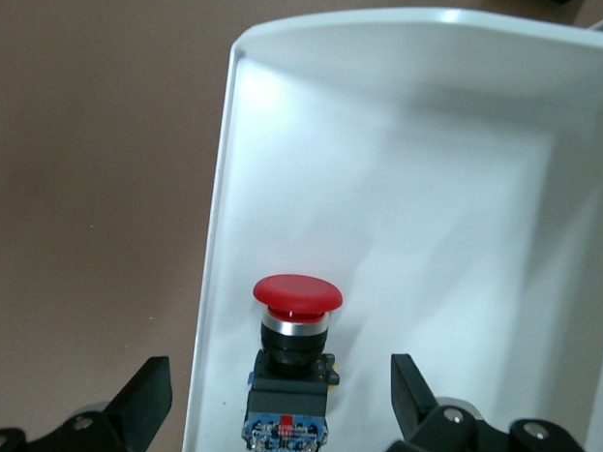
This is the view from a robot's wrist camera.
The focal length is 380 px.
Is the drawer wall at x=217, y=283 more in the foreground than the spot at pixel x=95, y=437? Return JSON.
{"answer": false}
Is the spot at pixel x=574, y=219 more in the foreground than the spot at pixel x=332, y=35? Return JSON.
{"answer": false}
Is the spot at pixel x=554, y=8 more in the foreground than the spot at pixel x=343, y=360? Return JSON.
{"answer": false}
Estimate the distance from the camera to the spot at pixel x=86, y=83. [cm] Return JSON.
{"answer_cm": 31.3}
